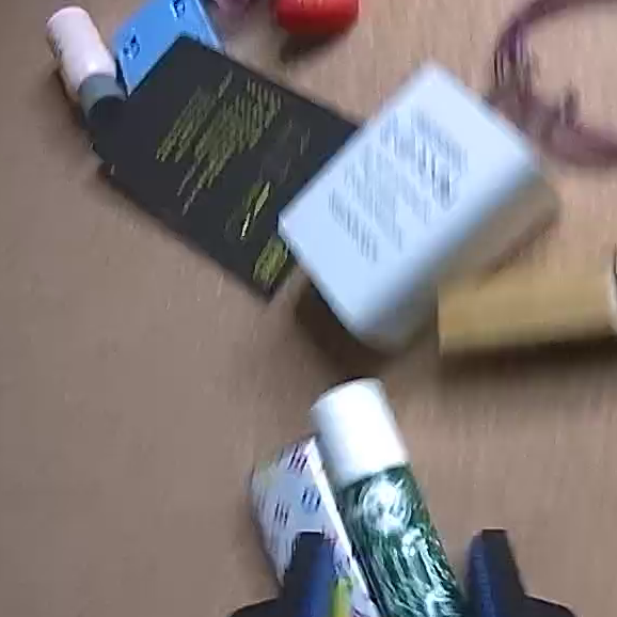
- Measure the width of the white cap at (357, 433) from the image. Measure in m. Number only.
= 0.016
